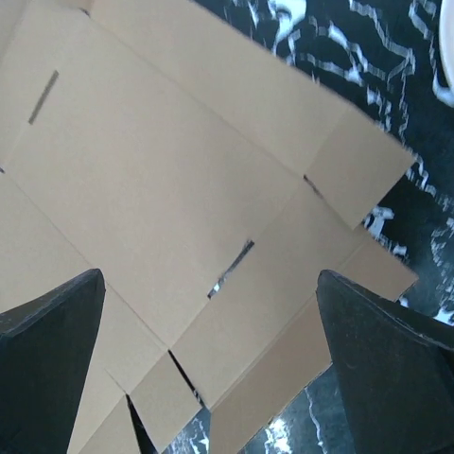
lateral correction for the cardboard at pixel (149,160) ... 53 millimeters to the left
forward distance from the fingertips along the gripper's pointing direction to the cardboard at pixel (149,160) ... 173 millimeters
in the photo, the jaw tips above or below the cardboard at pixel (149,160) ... below
